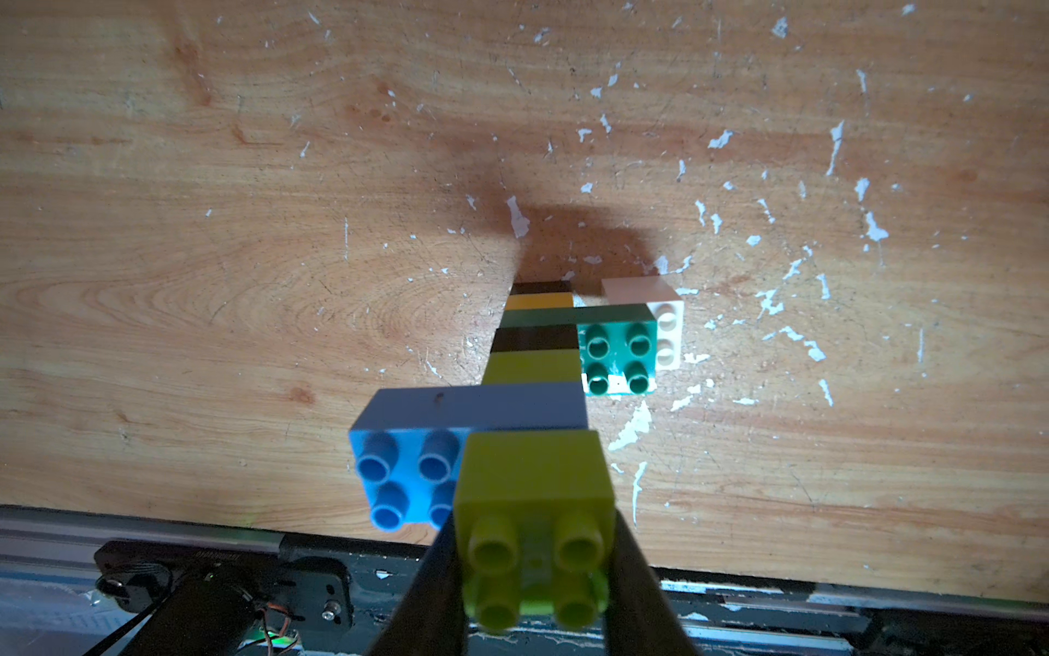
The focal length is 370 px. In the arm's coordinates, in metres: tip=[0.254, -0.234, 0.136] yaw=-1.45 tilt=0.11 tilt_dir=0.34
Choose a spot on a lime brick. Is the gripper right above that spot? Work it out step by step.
Lime brick: at (533, 507)
Going straight down, the gripper lands at: (535, 330)
Error right in the picture ~ 0.001 m
Error up in the picture ~ 0.030 m, ignoring height (the point only appears below the landing spot because of the viewpoint)
Picture right, in the arm's axes = (cos(yaw), sin(yaw)) = (cos(-1.45), sin(-1.45)) = (0.121, -0.993)
Picture up, in the arm's axes = (-sin(yaw), cos(yaw)) = (0.993, 0.121)
Move = error right * picture right + error up * picture up = 0.001 * (0.121, -0.993) + 0.030 * (0.993, 0.121) = (0.030, 0.003) m
Goal = tip + move = (0.254, -0.234) + (0.030, 0.003) = (0.284, -0.231) m
Distance to move = sqrt(0.030**2 + 0.003**2) = 0.030 m
Lined up (within 0.02 m)? 0.030 >= 0.02, so no
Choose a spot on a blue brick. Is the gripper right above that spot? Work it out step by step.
Blue brick: at (410, 431)
Going straight down, the gripper lands at: (535, 330)
Error right in the picture ~ -0.027 m
Error up in the picture ~ 0.030 m, ignoring height (the point only appears below the landing spot because of the viewpoint)
Picture right, in the arm's axes = (cos(yaw), sin(yaw)) = (cos(-1.45), sin(-1.45)) = (0.121, -0.993)
Picture up, in the arm's axes = (-sin(yaw), cos(yaw)) = (0.993, 0.121)
Move = error right * picture right + error up * picture up = -0.027 * (0.121, -0.993) + 0.030 * (0.993, 0.121) = (0.027, 0.030) m
Goal = tip + move = (0.254, -0.234) + (0.027, 0.030) = (0.281, -0.204) m
Distance to move = sqrt(0.027**2 + 0.030**2) = 0.040 m
Lined up (within 0.02 m)? 0.040 >= 0.02, so no
